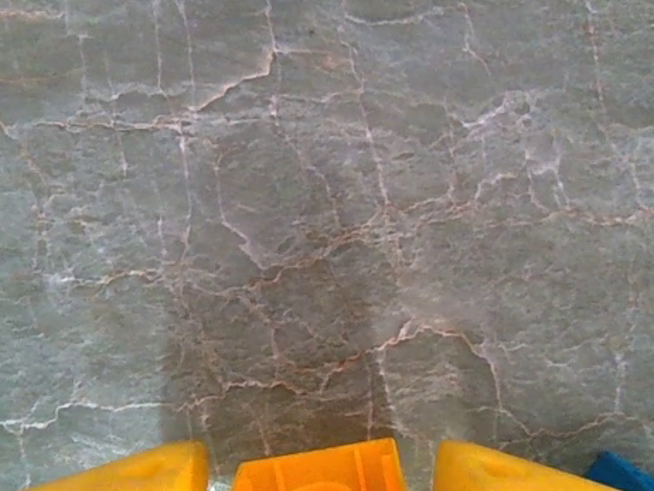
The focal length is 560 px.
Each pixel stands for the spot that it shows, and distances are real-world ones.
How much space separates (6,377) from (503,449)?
0.102 metres

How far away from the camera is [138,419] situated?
0.111 metres

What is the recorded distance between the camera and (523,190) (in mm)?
107

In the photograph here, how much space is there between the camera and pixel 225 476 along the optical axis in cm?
11.1

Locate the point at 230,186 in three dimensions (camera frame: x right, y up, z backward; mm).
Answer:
(-19, 12, -108)

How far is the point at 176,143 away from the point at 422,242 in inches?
2.03

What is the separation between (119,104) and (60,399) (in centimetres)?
6.1

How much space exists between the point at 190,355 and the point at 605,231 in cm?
8.5

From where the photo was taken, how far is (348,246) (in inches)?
4.26

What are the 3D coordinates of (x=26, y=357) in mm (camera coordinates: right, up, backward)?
(-61, -23, -111)

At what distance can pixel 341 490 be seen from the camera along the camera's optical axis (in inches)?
3.54

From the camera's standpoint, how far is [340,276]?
0.108 meters

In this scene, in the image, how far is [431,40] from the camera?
10.6 centimetres

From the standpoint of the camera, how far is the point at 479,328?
0.108 metres

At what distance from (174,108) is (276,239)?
0.032 metres

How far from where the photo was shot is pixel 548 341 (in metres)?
0.108

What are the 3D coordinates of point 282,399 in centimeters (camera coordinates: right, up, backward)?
(-0.9, -3.1, -11.0)
